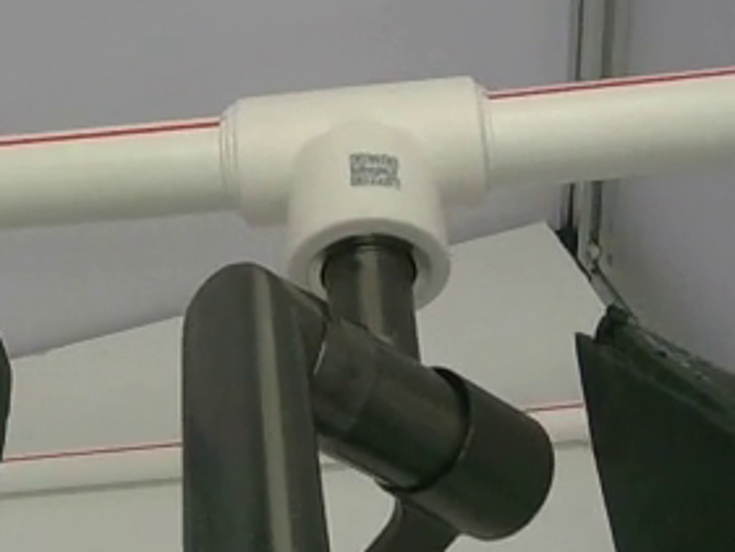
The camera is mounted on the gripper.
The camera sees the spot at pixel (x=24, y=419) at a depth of 0.71m.
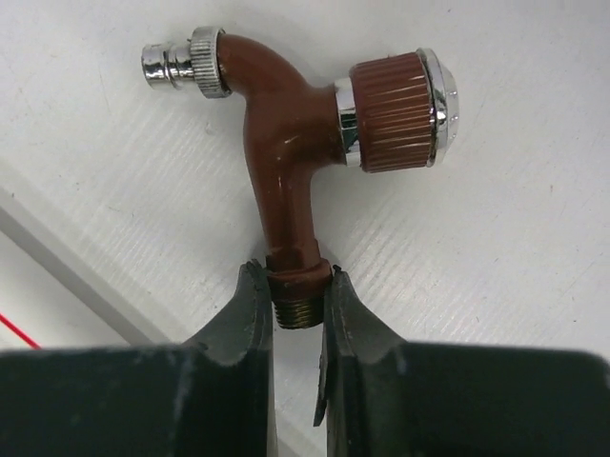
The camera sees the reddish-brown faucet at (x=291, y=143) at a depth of 0.12m.
